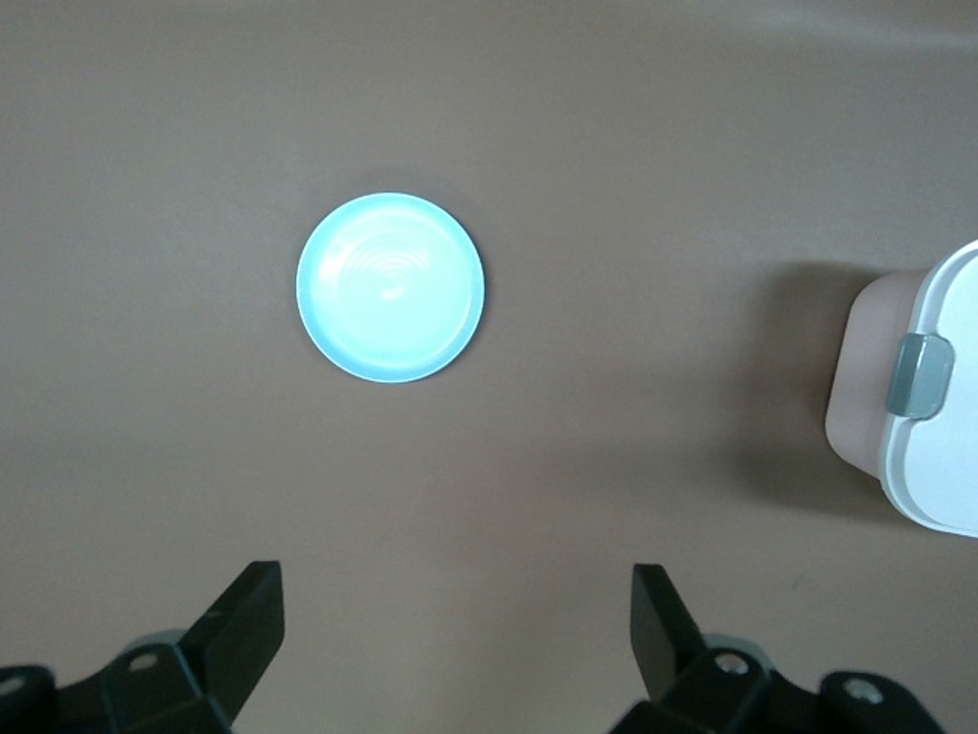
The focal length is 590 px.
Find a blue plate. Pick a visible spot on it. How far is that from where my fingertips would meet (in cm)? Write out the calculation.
Where the fingertips would meet: pixel (456, 597), depth ≈ 16.4 cm
Blue plate: pixel (391, 285), depth ≈ 59.2 cm
Forward = object depth - fingertip depth = 59.2 - 16.4 = 42.8 cm
Right of the fingertips ≈ -9.1 cm
Down from the fingertips ≈ -15.0 cm
Straight-line distance = √(forward² + right² + down²) = √(42.8² + (-9.1)² + (-15.0)²) = 46.3 cm
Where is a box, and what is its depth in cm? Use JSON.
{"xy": [932, 401], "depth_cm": 45.4}
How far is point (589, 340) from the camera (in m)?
0.61
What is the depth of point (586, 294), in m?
0.60
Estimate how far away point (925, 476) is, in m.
0.46
